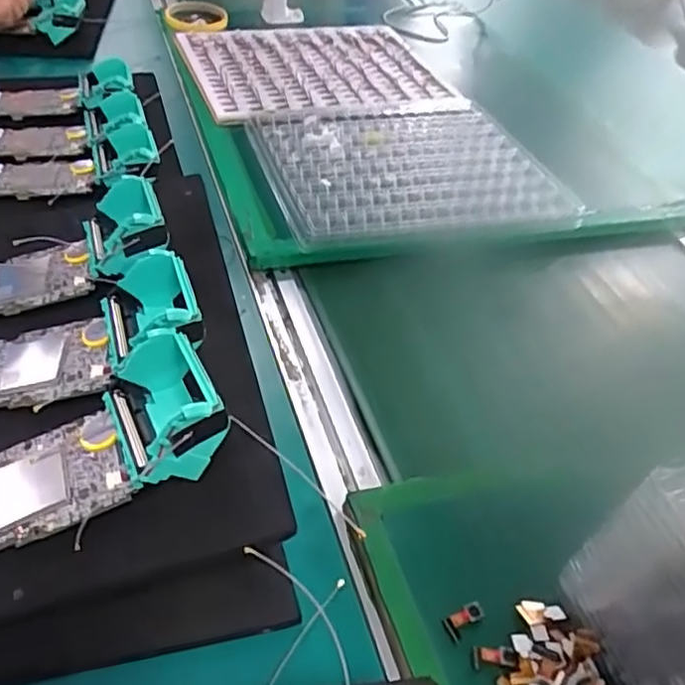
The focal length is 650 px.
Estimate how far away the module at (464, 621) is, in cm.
34.6
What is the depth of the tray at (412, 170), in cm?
66.2
